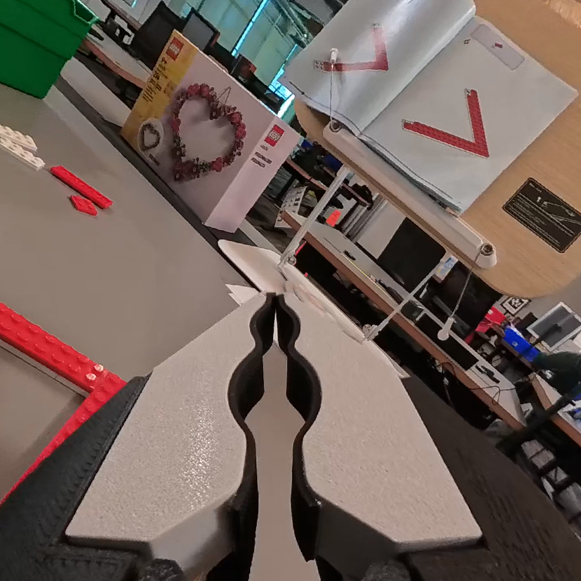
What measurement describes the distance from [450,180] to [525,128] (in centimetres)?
9.0

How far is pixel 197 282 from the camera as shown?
370mm

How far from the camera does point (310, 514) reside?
68 millimetres

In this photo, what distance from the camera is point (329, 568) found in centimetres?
19.3

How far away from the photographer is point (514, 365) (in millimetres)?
3578

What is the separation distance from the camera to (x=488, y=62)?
0.457 meters

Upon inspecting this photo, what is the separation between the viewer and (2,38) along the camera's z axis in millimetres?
420

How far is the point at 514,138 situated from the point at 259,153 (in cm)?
25.1

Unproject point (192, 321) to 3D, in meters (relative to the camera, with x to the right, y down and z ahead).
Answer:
(-0.069, 0.024, 0.308)

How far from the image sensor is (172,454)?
0.075 metres

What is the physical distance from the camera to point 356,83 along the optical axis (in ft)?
1.526

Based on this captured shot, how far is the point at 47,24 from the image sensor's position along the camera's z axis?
0.437m

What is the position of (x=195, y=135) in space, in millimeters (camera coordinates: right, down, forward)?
(-110, -173, 522)

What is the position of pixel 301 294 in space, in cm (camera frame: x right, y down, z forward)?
(1.2, 0.8, 49.8)
